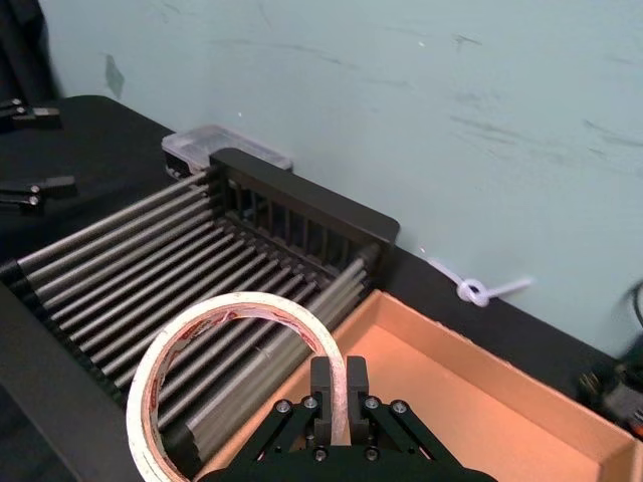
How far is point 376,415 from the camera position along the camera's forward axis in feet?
0.487

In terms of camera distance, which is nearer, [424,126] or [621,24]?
[621,24]

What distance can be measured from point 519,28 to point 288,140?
11.14 inches

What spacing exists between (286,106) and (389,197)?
16.5 centimetres

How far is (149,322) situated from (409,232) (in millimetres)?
271

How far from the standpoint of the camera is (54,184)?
0.301m

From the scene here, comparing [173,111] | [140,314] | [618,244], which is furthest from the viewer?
[173,111]

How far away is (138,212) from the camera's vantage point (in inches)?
14.23

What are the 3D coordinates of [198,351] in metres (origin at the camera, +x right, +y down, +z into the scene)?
(-0.102, 0.086, 0.322)

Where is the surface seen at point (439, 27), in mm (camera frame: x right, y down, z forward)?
(92, -174, 311)

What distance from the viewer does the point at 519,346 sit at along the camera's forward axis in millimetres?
347

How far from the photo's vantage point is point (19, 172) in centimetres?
53.2

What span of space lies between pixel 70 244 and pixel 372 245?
0.244 meters

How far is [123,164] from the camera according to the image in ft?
1.849

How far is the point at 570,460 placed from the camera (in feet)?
0.901

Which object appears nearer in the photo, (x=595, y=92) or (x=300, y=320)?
(x=300, y=320)

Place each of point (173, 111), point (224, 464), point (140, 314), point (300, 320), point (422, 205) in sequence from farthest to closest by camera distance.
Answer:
1. point (173, 111)
2. point (422, 205)
3. point (140, 314)
4. point (224, 464)
5. point (300, 320)

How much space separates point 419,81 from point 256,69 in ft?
0.720

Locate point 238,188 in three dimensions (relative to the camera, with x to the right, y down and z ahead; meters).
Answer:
(-0.089, -0.061, 0.411)

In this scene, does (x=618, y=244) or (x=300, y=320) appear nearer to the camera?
(x=300, y=320)

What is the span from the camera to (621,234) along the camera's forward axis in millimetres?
292

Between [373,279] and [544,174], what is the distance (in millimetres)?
159

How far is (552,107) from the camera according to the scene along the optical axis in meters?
0.285
